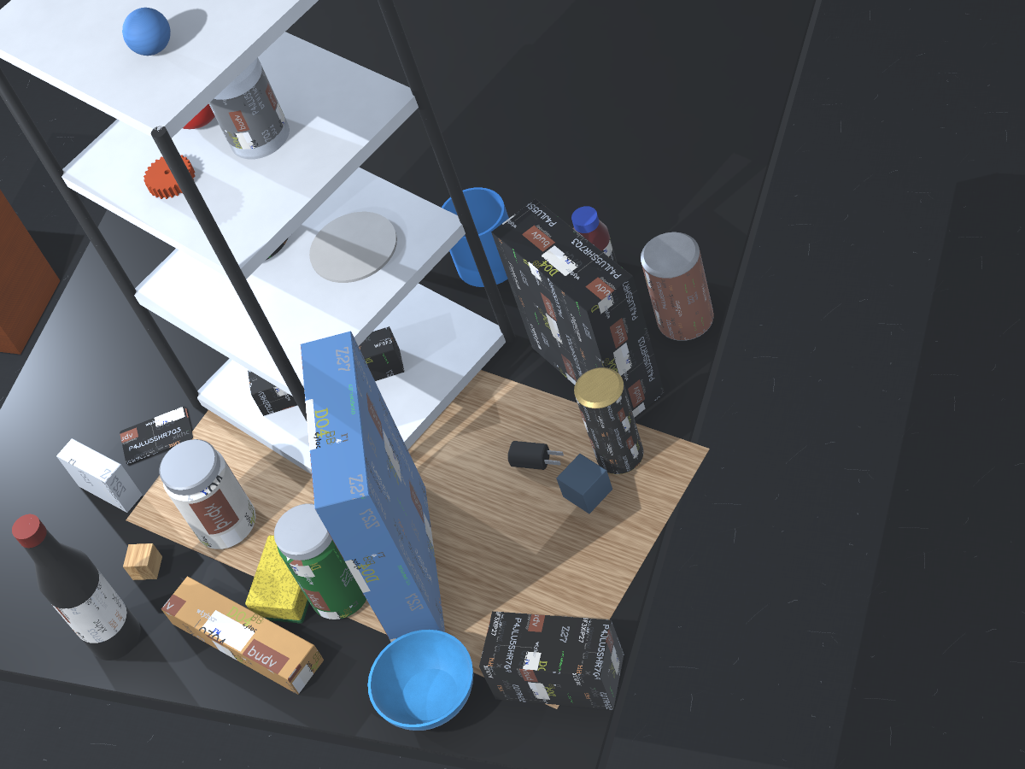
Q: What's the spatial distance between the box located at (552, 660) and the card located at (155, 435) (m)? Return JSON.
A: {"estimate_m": 0.64}
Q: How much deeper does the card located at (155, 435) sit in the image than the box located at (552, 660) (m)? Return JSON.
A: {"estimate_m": 0.39}
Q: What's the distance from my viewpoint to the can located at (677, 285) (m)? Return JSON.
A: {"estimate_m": 2.01}
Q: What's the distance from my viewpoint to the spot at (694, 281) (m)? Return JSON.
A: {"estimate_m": 2.02}
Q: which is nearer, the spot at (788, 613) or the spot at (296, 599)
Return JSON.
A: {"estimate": "spot at (296, 599)"}
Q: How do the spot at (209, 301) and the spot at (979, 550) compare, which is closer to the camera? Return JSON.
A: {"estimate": "spot at (209, 301)"}
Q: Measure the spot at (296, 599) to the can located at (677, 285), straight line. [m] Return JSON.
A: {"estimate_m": 0.54}
